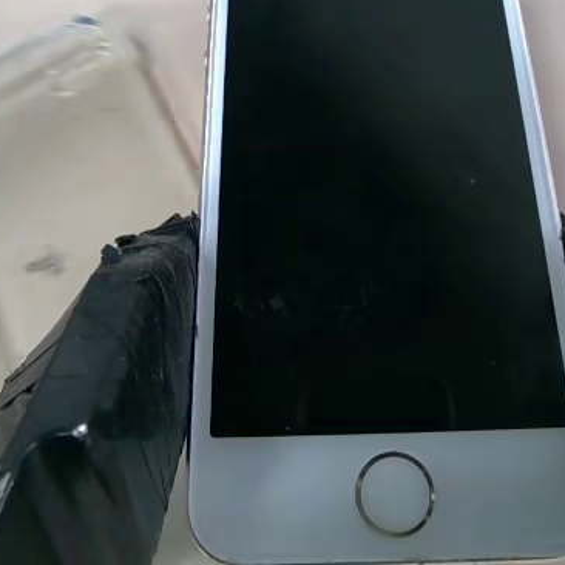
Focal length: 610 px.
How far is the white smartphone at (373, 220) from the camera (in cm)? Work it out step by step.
Physical span ≈ 5.5 cm
Edges: (200, 223), (558, 217)
Apparent span = sqrt((558 - 200)^2 + (223 - 217)^2) = 358 px
Distance from the camera = focal length * physical span / apparent span = 610 * 5.5 / 358 = 9.4 cm
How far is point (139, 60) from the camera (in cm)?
14.8
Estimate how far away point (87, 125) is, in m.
0.144
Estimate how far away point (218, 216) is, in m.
0.096
